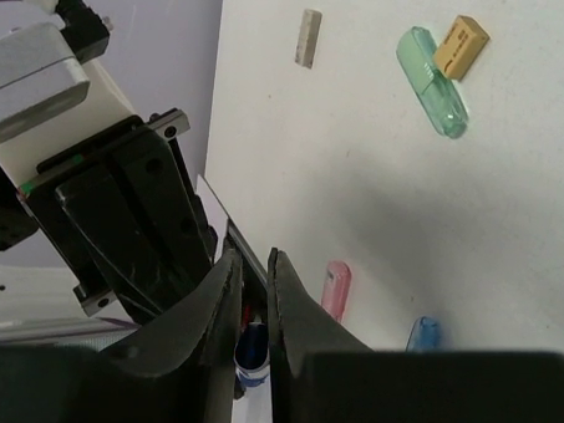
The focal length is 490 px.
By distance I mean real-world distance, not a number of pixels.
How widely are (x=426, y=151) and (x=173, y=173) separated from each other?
19.9 cm

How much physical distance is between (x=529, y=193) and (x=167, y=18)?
682 millimetres

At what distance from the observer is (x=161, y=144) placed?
0.676ft

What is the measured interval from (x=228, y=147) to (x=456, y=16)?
1.603 ft

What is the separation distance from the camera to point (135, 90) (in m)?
0.814

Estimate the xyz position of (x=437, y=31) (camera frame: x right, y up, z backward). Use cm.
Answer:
(10.6, 12.2, -32.9)

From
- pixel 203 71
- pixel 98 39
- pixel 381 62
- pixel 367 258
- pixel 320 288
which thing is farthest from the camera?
pixel 203 71

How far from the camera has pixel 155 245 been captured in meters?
0.218

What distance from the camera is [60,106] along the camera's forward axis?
0.179 meters

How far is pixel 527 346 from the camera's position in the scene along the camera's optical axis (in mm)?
270

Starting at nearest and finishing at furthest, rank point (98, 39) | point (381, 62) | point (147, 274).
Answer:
point (98, 39)
point (147, 274)
point (381, 62)

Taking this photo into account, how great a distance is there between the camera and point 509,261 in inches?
11.04

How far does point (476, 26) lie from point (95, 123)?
0.745ft

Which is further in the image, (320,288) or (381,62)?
(320,288)

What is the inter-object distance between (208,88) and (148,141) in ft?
2.239

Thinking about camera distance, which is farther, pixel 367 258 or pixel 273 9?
pixel 273 9

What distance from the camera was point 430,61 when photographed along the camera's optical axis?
12.73 inches

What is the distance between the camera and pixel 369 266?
0.411 meters

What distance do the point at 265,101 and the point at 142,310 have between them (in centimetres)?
41.8

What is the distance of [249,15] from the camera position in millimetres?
660

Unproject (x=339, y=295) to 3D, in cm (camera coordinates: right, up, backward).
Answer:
(5.1, -7.6, -44.2)

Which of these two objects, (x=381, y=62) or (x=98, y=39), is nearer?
(x=98, y=39)

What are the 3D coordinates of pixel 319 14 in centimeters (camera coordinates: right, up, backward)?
(3.7, 19.4, -47.7)
